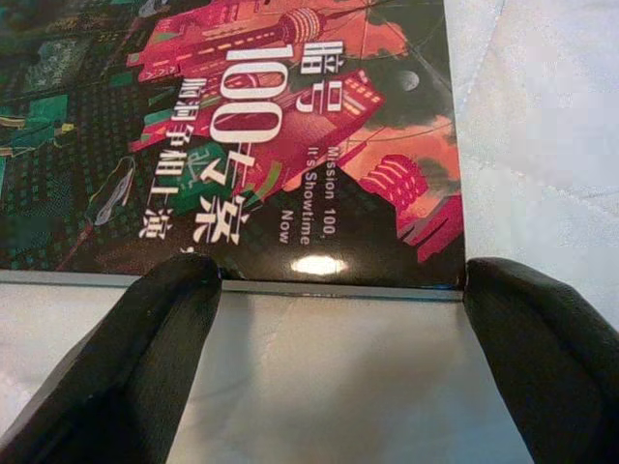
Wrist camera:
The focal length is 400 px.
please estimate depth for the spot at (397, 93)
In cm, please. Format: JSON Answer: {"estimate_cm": 12.2}
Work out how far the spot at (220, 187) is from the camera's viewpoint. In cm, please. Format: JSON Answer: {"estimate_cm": 11.4}
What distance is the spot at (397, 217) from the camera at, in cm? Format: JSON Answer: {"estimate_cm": 10.4}
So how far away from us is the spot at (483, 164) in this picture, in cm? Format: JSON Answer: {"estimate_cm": 12.2}
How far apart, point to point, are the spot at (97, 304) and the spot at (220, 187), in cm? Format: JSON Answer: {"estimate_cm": 5.1}
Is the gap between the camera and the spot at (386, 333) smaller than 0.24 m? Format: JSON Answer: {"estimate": true}
